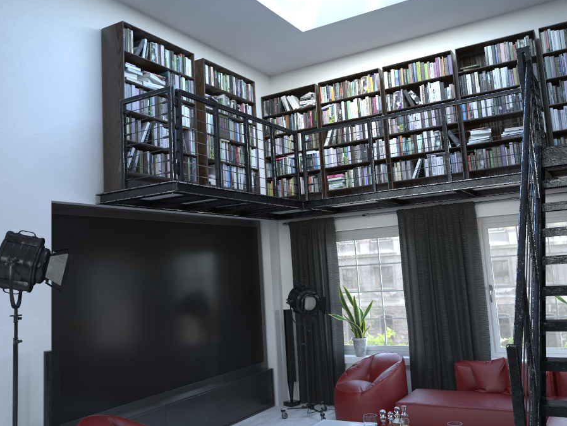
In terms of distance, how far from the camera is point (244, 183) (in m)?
6.76

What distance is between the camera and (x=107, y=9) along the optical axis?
549 centimetres

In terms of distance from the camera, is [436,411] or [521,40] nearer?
[436,411]

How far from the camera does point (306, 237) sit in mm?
7495

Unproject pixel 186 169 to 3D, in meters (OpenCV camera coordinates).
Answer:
(-1.02, -0.46, 5.86)

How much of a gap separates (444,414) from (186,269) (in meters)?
3.06

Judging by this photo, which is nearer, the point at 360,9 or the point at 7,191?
the point at 7,191

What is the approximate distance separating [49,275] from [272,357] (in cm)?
428

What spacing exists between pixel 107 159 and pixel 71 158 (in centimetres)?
36

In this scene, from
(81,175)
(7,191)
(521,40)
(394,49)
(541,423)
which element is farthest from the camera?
(394,49)

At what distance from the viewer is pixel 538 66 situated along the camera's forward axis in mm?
5948

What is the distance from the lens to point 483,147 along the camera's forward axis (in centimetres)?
641

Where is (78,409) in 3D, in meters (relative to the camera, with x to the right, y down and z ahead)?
(-1.77, 1.69, 4.93)

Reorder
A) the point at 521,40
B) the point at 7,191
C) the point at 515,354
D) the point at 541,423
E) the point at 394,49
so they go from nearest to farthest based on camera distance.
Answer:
the point at 515,354 < the point at 541,423 < the point at 7,191 < the point at 521,40 < the point at 394,49

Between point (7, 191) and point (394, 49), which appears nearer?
point (7, 191)

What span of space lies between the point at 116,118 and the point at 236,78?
2054 millimetres

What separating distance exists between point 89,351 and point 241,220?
2.75 metres

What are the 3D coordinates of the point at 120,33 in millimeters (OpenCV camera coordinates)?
(-1540, -1690, 5251)

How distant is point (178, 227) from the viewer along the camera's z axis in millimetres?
6249

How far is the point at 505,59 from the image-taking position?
6.14 m

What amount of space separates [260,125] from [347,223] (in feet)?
6.01

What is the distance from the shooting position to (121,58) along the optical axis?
522cm

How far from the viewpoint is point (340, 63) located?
7.49 metres
